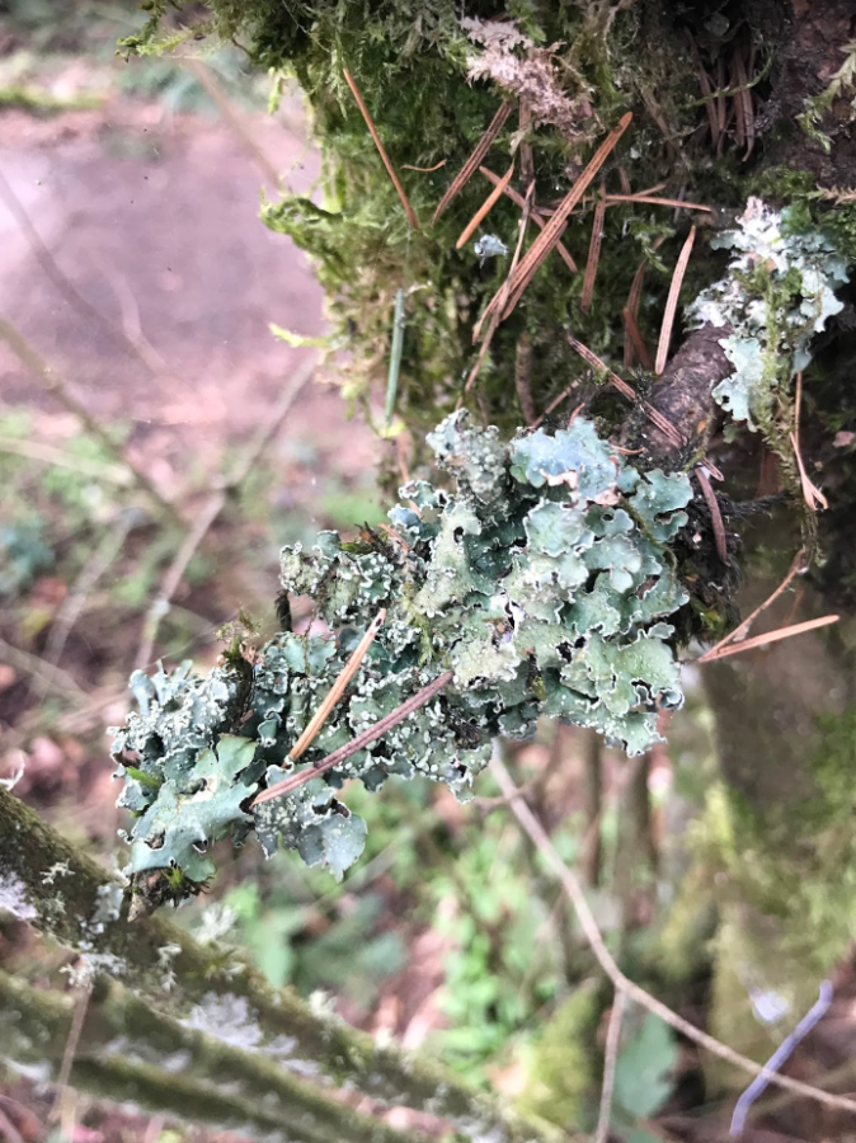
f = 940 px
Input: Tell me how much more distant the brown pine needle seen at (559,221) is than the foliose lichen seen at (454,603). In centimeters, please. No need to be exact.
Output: 2 cm
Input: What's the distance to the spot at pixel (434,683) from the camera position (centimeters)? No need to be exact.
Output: 9 cm
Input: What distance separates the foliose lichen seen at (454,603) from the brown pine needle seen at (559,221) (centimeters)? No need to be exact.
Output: 5 cm
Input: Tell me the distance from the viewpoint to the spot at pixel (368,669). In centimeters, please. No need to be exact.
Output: 9 cm
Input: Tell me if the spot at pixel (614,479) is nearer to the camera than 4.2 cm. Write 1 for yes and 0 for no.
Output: 0
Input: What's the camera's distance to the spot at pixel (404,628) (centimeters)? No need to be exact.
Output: 9 cm
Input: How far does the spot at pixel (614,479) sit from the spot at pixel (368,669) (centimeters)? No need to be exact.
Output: 3 cm
